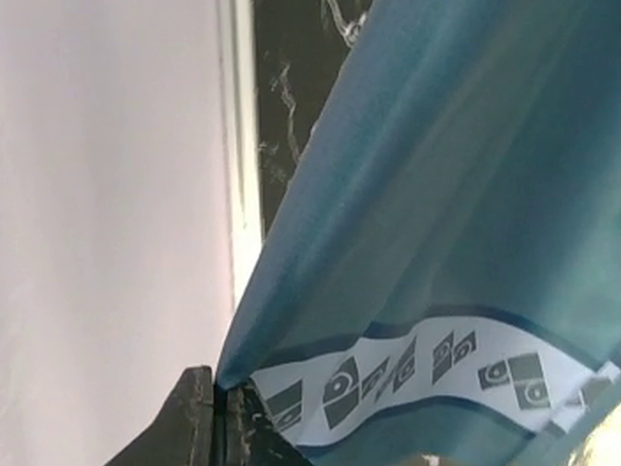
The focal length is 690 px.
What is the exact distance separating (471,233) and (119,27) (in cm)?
28.0

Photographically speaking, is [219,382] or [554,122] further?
[554,122]

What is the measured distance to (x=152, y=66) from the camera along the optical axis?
43.2 cm

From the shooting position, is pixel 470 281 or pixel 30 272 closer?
pixel 470 281

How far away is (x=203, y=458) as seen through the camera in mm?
88

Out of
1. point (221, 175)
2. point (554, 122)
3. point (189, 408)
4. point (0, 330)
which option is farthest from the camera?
point (221, 175)

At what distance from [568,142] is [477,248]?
0.138 ft

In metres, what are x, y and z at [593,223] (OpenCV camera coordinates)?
(0.091, -0.003, 0.234)

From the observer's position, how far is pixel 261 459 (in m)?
0.088

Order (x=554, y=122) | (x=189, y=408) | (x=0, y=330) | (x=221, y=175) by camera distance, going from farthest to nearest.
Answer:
(x=221, y=175), (x=0, y=330), (x=554, y=122), (x=189, y=408)

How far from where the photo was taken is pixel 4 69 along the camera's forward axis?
0.348 meters

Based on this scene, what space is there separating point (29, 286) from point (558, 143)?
28.3 cm

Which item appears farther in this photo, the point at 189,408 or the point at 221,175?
the point at 221,175

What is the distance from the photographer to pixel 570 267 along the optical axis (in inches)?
9.25

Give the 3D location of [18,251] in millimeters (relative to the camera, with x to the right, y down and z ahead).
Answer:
(-160, 10, 363)

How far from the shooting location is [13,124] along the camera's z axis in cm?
35.5

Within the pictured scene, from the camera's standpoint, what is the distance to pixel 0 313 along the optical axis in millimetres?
358

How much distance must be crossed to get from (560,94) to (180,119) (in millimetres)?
293

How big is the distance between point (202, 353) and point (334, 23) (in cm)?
24.4

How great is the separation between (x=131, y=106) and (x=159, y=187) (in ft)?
0.182

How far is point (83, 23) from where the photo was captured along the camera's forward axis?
387 mm

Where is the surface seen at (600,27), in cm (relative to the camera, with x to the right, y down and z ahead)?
(8.2, -5.8, 21.0)

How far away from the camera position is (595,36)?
0.211 meters
